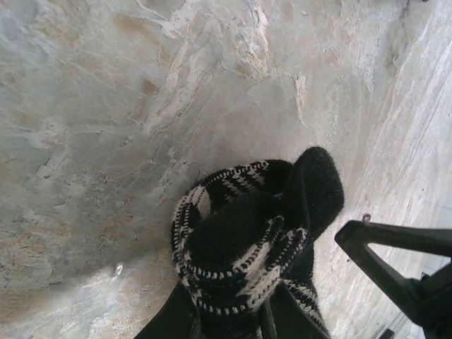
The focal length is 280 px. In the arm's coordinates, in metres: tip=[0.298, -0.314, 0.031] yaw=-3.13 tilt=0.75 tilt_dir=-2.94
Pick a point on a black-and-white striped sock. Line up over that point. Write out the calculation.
Black-and-white striped sock: at (243, 243)
Going straight down, the gripper lands at: (189, 237)
Gap right in the picture ≈ -0.007 m, after correcting for the viewing angle (in raw pixels, the point is right of the landing spot)
Gap up in the picture ≈ 0.018 m, after correcting for the viewing angle (in raw pixels, the point is below the landing spot)
Picture right, in the arm's axes = (cos(yaw), sin(yaw)) = (cos(-3.13), sin(-3.13)) = (-1.000, -0.012)
Picture up, in the arm's axes = (-sin(yaw), cos(yaw)) = (0.012, -1.000)
Move = gap right * picture right + gap up * picture up = -0.007 * (-1.000, -0.012) + 0.018 * (0.012, -1.000) = (0.007, -0.018) m
Goal = tip + move = (0.298, -0.314) + (0.007, -0.018) = (0.305, -0.332) m
Length of the move = sqrt(0.007^2 + (-0.018)^2) = 0.019 m
Lined up before the move (within 0.02 m)? 0.019 < 0.02, so yes
